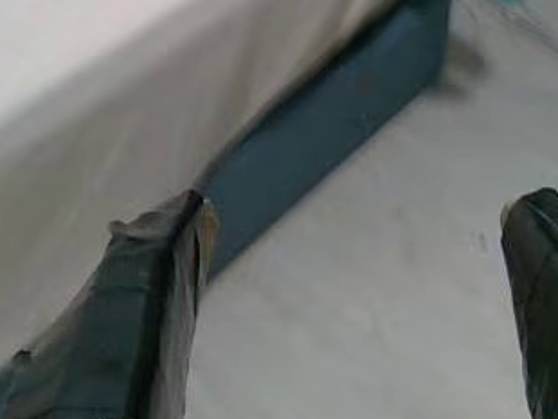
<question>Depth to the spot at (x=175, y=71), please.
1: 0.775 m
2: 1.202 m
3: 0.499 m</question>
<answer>1</answer>
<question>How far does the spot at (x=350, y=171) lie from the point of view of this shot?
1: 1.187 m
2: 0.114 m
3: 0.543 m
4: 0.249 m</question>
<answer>1</answer>
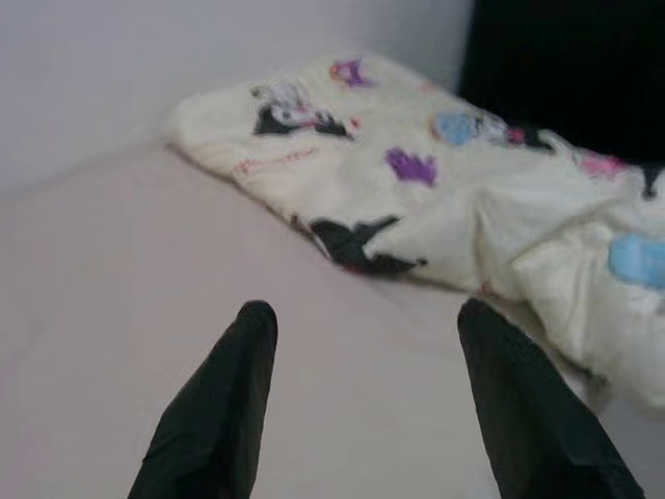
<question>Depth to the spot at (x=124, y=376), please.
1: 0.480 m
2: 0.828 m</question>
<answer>1</answer>
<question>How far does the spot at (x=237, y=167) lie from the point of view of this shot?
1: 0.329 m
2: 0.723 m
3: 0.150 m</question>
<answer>2</answer>
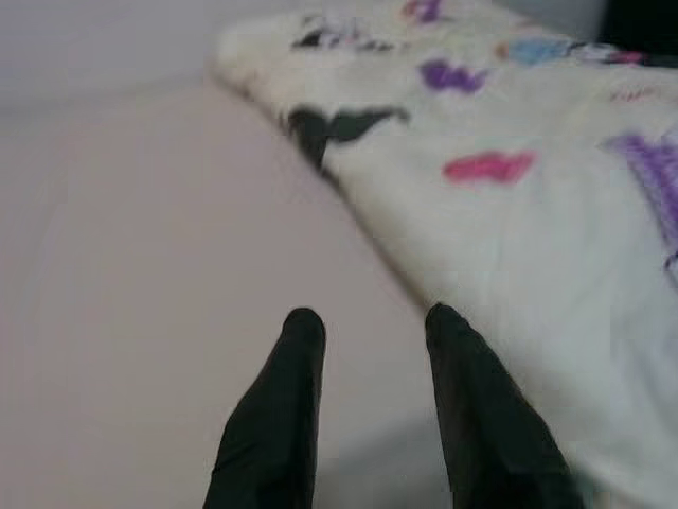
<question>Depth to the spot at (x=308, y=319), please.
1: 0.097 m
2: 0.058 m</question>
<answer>1</answer>
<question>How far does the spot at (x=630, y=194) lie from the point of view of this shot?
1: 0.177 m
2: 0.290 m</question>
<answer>2</answer>
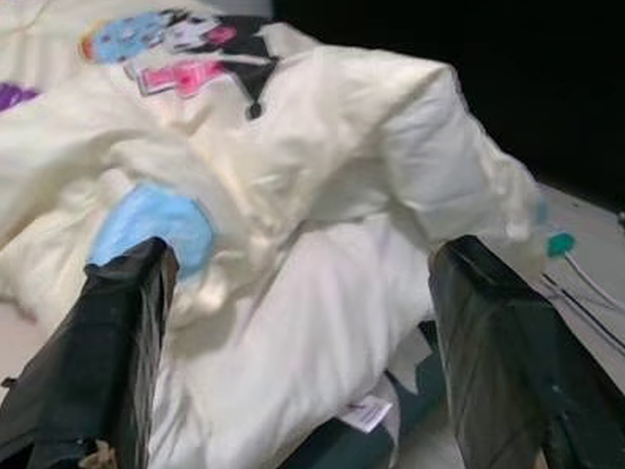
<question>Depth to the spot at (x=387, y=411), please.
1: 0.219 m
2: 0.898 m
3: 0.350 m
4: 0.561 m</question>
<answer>4</answer>
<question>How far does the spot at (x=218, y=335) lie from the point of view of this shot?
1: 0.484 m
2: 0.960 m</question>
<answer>1</answer>
